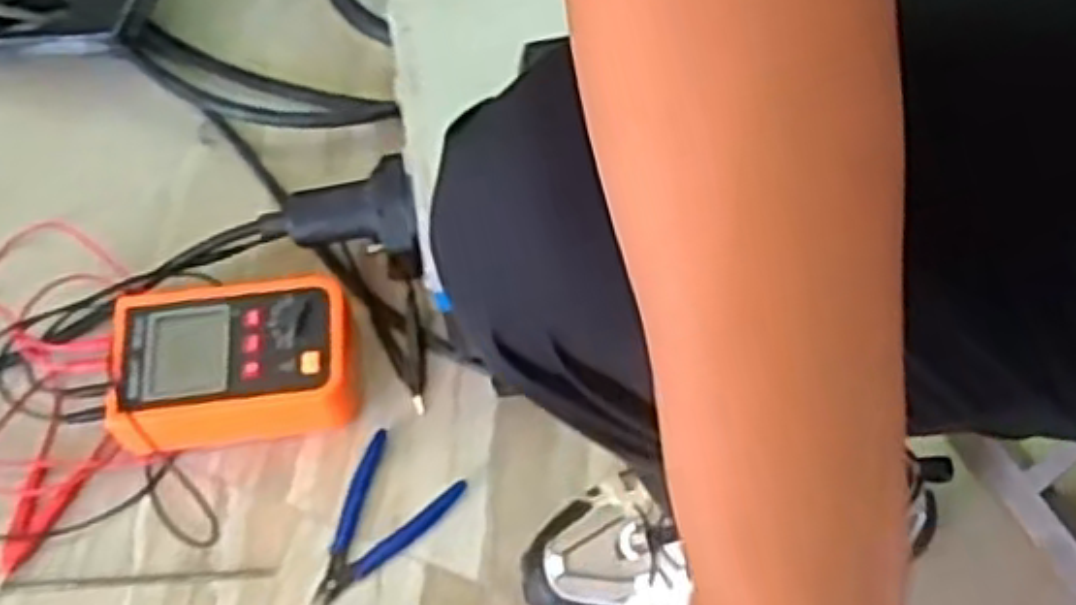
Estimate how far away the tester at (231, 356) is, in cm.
82.9
